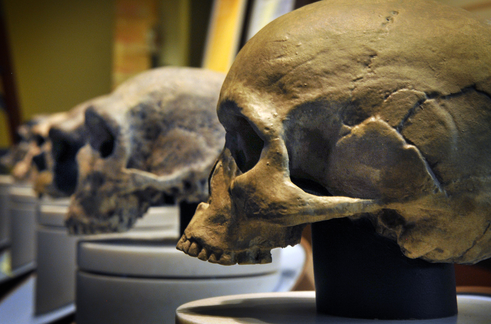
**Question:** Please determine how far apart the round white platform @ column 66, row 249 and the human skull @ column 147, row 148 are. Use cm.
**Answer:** Somewhere around 33.7 cm.

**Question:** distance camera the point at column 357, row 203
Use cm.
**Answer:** Its depth is about 50.4 cm.

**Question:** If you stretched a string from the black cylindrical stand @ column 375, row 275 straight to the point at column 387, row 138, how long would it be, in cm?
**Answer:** It comes to 9.8 cm.

